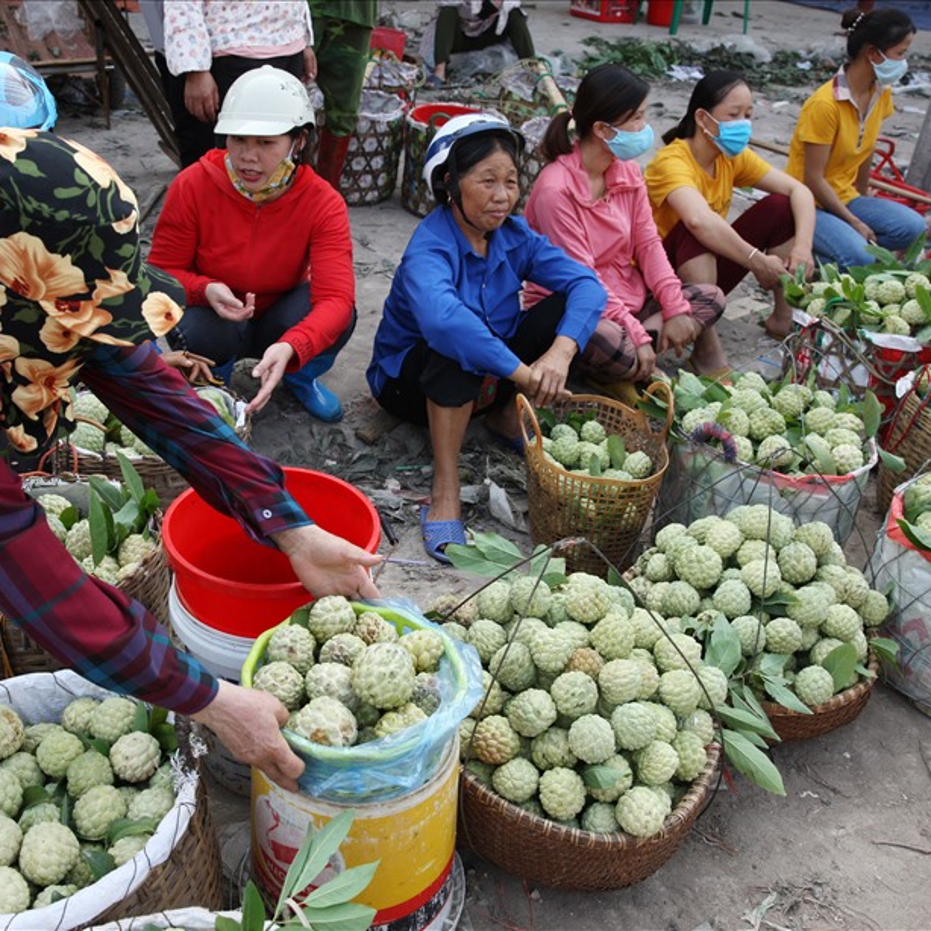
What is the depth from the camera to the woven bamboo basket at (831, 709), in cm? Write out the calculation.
Edge pixels: (767, 715), (878, 667)
Actual size across the line of sight ≈ 33.0 cm
Apparent size = √((878 - 767)² + (715 - 667)²) = 121 px
Focal length ≈ 940 px
Depth = focal length · actual size / apparent size = 940 · 33.0 / 121 = 256.4 cm
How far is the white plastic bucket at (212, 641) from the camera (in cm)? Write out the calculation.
Edge pixels: (168, 593), (250, 650)
Actual size across the line of sight ≈ 23.7 cm
Apparent size = √((250 - 168)² + (650 - 593)²) = 100 px
Depth = focal length · actual size / apparent size = 940 · 23.7 / 100 = 222.8 cm
